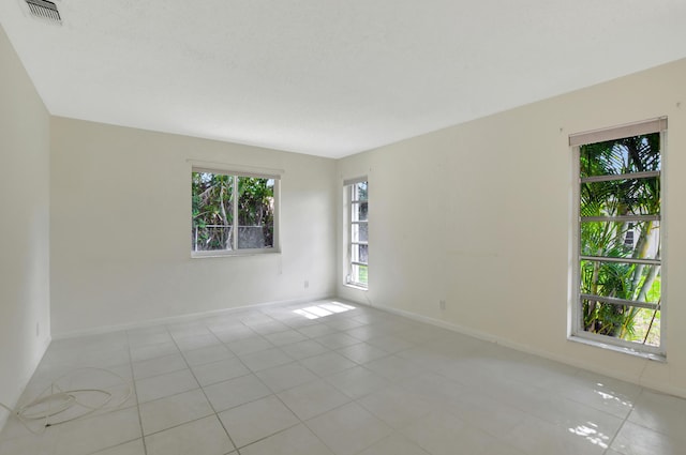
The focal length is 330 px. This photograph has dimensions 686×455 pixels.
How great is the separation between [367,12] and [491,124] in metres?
2.33

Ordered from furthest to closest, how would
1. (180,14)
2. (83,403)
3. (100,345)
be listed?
(100,345) > (83,403) > (180,14)

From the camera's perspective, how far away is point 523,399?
8.09 ft

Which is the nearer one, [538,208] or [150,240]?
[538,208]

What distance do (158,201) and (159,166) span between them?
47cm

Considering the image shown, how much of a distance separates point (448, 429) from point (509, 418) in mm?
473

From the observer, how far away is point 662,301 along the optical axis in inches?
104

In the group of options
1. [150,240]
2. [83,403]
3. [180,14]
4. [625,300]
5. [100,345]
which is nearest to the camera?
[180,14]

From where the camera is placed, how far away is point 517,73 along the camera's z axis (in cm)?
276

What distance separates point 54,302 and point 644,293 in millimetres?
5947

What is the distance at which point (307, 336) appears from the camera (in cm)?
389

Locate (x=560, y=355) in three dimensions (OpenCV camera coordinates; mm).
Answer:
(2078, 1231, 3150)

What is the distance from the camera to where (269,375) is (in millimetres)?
2887

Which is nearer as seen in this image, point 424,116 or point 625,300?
point 625,300

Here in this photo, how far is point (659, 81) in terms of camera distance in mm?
2617

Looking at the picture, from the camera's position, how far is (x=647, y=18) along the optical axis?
204 cm

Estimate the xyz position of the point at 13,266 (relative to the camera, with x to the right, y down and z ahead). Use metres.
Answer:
(-2.39, 0.28, 2.39)

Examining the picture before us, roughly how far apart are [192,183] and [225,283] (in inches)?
60.3

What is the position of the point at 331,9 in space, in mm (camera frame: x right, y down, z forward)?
(-66, -1291, 1943)

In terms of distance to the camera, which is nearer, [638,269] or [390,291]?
[638,269]

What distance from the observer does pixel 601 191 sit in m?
3.05

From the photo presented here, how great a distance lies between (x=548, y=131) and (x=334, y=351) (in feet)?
10.1

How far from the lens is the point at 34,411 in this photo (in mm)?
2318
